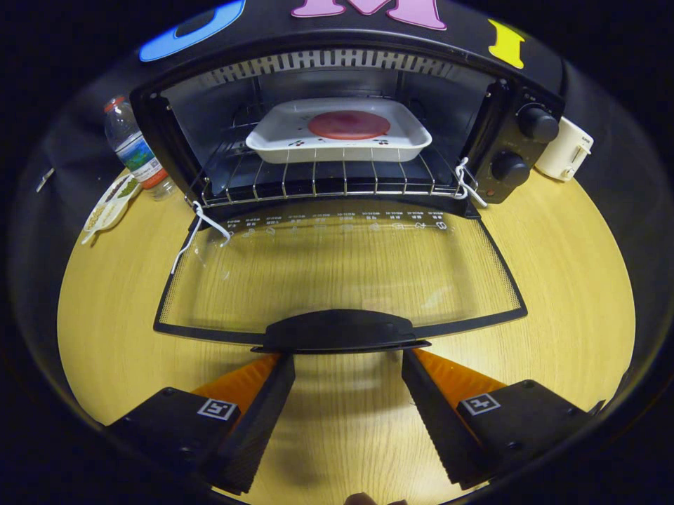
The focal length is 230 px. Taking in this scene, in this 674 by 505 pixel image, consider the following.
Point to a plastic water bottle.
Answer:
(133, 149)

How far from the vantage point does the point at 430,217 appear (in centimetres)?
20.0

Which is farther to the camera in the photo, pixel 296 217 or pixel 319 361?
pixel 296 217

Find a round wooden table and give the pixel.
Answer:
(567, 294)

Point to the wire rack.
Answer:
[321, 181]

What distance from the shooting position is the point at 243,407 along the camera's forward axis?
7.1 cm

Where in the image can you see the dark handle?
(340, 330)

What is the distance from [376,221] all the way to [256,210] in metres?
0.113

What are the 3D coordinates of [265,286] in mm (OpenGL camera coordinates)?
(-56, -30, -170)

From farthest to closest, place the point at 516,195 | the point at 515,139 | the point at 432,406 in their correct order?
the point at 516,195 > the point at 515,139 > the point at 432,406

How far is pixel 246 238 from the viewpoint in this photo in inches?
7.70

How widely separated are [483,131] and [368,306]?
18.7 centimetres

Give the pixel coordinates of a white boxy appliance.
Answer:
[564,149]

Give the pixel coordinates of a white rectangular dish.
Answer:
[339, 132]

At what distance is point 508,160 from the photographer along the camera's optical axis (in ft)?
0.444

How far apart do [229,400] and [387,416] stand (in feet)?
0.363

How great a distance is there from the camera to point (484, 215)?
20.0 centimetres

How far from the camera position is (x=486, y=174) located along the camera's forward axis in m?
0.161

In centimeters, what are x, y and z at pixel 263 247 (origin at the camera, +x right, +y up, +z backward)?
(-6.4, 0.5, -19.0)

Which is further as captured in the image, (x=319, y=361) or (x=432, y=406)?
(x=319, y=361)

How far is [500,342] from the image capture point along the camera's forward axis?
0.452 feet

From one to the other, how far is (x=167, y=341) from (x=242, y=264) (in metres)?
0.117

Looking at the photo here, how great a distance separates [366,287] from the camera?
6.61 inches
